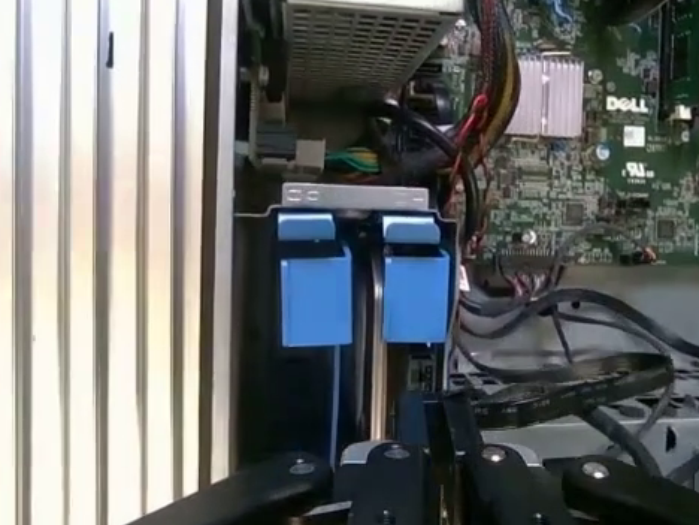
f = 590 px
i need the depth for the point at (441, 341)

about 7.2 inches

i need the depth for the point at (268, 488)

about 4.0 inches

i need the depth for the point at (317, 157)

about 9.0 inches

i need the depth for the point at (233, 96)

about 6.3 inches

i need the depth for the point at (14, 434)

about 12.4 inches

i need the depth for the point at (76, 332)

about 12.5 inches

